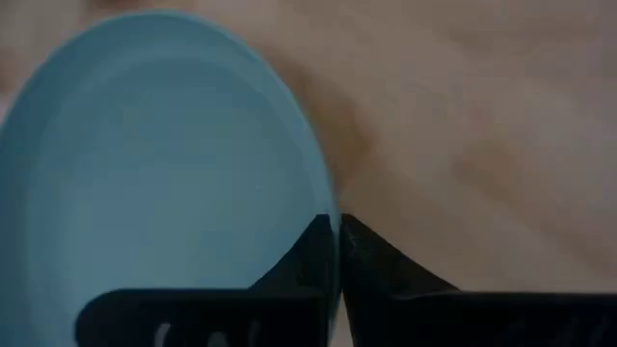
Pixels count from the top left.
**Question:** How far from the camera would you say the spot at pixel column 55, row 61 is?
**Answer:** 15.5 centimetres, roughly.

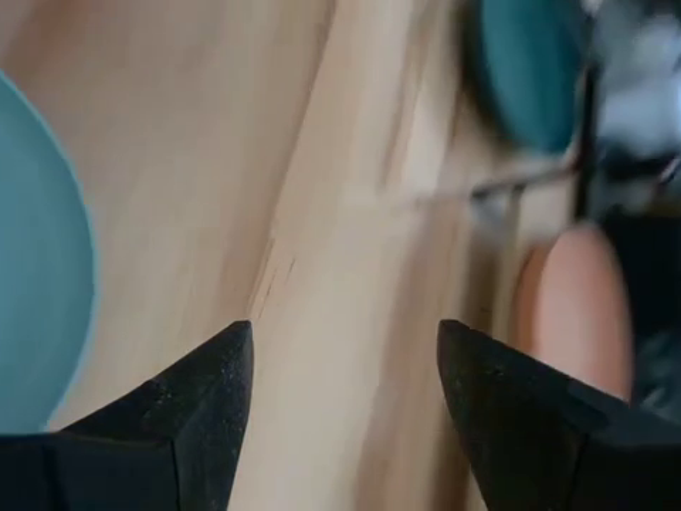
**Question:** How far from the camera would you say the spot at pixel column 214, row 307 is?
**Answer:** 22.3 centimetres, roughly.

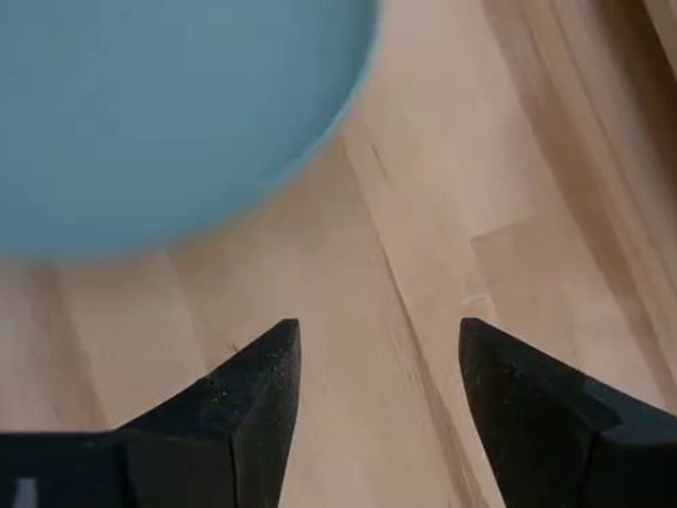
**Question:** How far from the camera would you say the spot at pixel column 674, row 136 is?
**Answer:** 28.5 centimetres, roughly.

